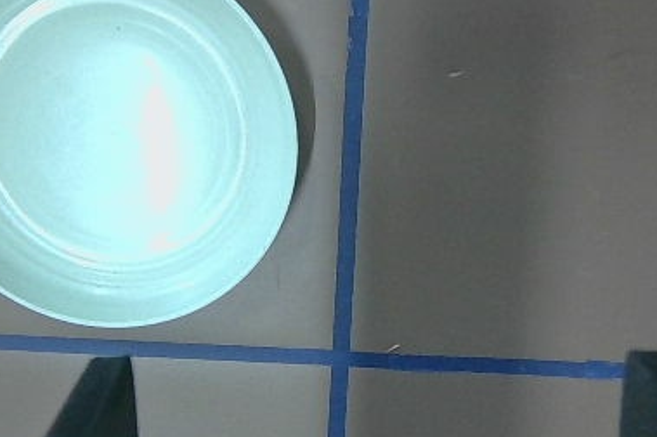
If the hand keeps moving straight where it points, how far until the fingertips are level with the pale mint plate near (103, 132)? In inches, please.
10.3 in
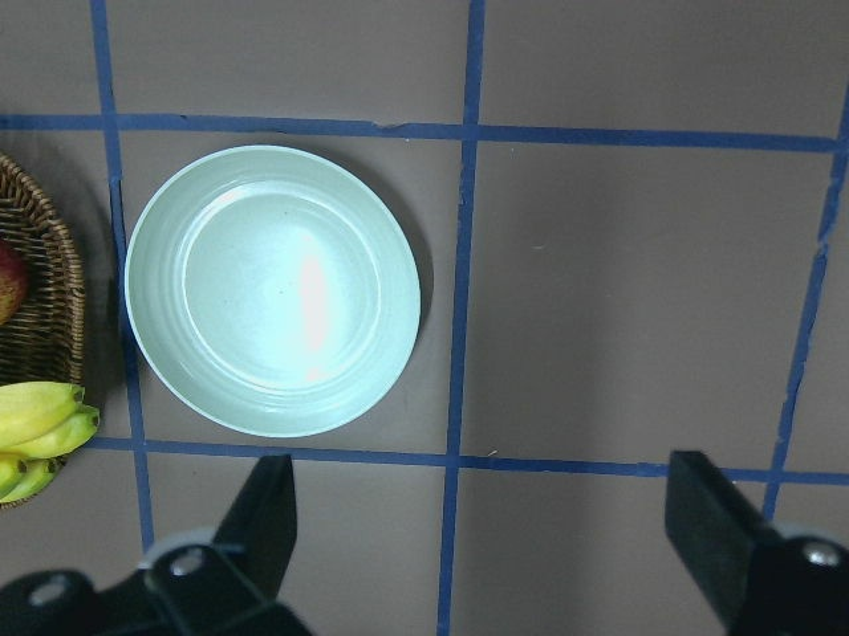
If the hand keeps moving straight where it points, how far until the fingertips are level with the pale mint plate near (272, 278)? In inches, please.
10.6 in
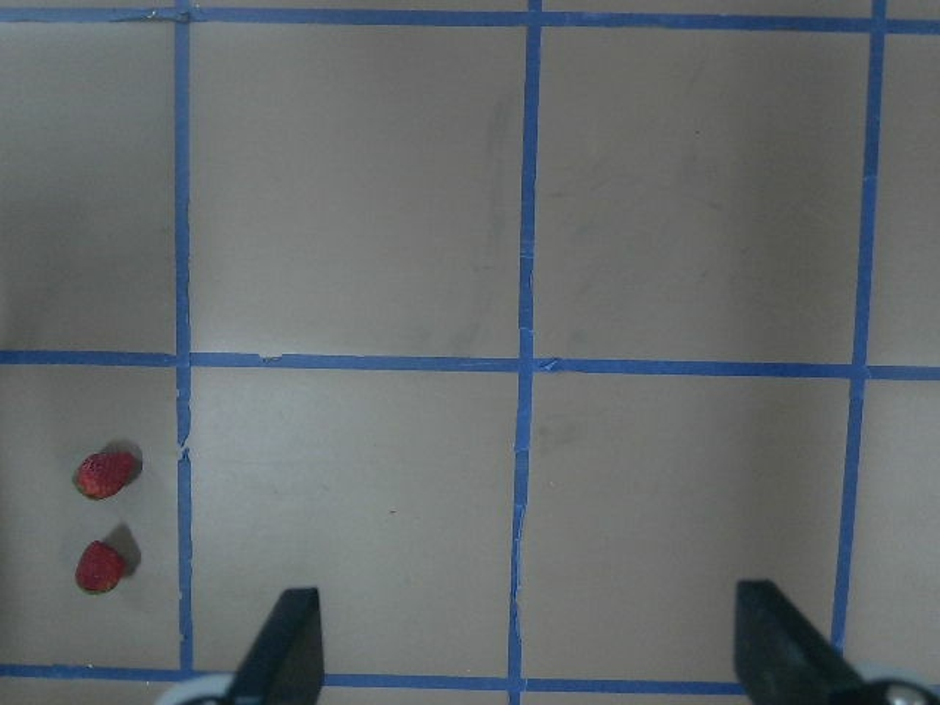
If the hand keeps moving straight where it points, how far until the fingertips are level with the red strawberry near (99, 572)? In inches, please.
11.6 in
